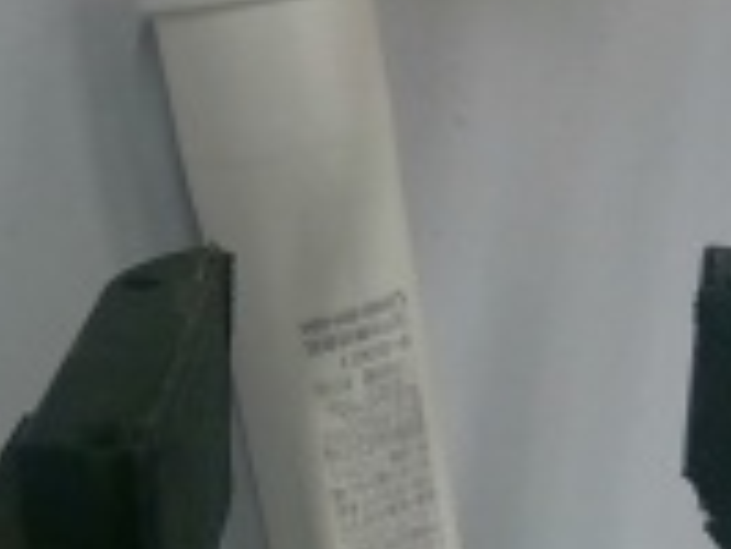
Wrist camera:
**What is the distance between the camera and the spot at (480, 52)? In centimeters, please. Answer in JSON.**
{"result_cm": 16.1}

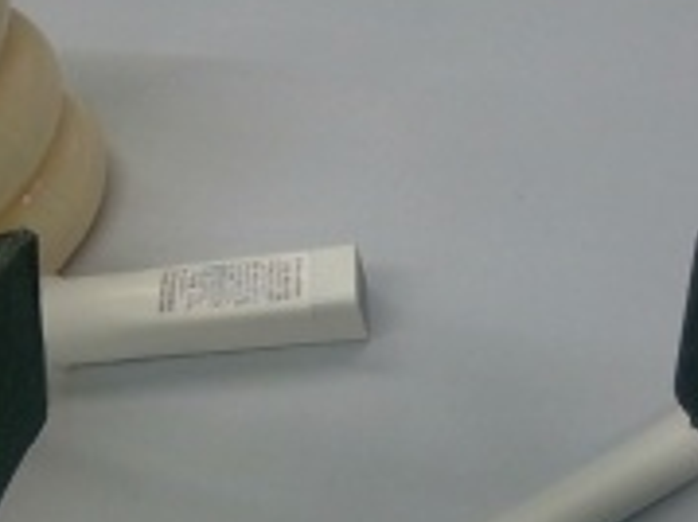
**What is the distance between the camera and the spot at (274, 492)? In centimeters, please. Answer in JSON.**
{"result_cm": 20.4}

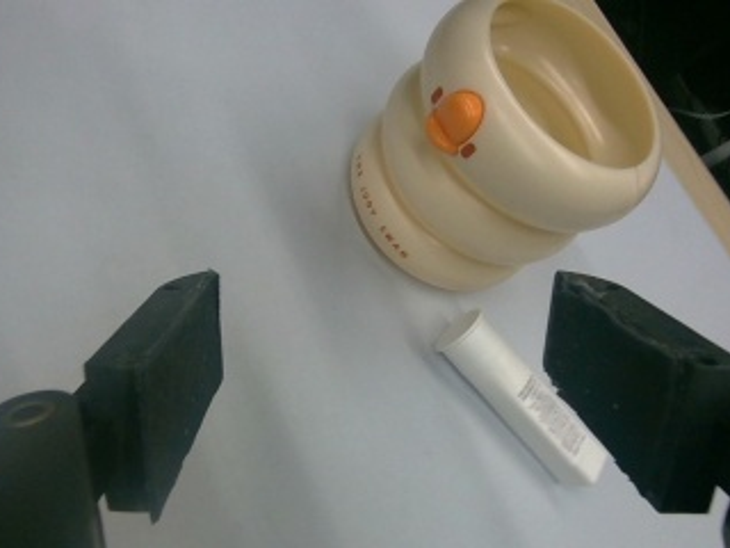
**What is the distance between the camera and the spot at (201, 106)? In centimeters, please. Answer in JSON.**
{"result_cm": 22.8}

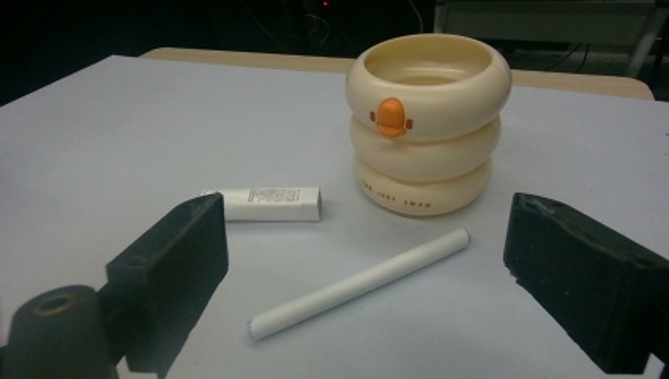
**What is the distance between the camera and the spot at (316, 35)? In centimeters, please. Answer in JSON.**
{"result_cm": 188.1}

